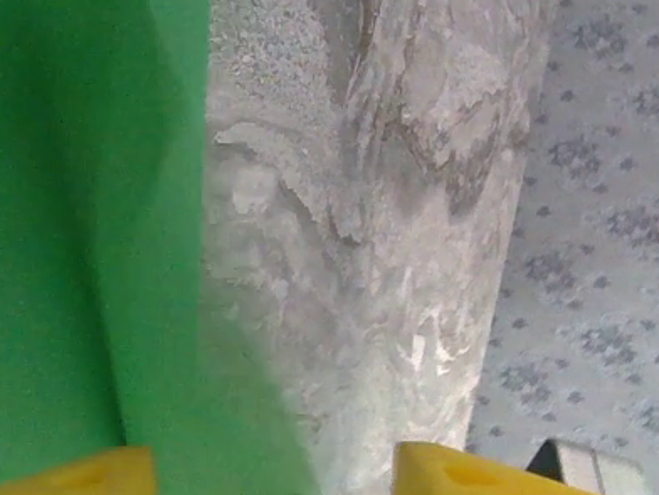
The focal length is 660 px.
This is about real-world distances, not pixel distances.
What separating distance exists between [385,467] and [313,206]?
0.219 metres

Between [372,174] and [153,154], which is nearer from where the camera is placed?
[153,154]

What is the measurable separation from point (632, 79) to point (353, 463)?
49.3 centimetres

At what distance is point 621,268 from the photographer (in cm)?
66.0

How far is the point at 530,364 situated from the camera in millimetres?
696

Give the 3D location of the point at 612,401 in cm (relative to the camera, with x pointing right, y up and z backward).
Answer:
(27.2, -14.8, -66.8)

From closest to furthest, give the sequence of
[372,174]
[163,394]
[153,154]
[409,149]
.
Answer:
[153,154], [163,394], [372,174], [409,149]

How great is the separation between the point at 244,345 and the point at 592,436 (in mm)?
565

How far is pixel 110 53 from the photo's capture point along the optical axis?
12.8 centimetres

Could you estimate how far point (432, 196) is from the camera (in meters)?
0.364

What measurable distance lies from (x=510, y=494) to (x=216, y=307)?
0.127m

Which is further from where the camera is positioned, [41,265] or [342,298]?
[342,298]

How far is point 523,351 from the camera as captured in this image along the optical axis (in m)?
0.698

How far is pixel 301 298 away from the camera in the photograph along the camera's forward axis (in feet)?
0.797

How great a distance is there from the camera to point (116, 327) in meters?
0.150

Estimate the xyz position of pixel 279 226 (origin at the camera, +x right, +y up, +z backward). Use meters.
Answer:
(-0.016, 0.007, -0.215)

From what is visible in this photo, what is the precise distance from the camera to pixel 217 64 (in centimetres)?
16.6

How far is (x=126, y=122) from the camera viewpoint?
0.451ft

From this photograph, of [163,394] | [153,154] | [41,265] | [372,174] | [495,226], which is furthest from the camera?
[495,226]

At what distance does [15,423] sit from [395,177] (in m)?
0.211

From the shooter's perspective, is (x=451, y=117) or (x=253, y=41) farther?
(x=451, y=117)

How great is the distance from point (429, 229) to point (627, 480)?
214mm

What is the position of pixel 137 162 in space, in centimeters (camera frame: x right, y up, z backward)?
(-4.3, 1.9, -14.3)
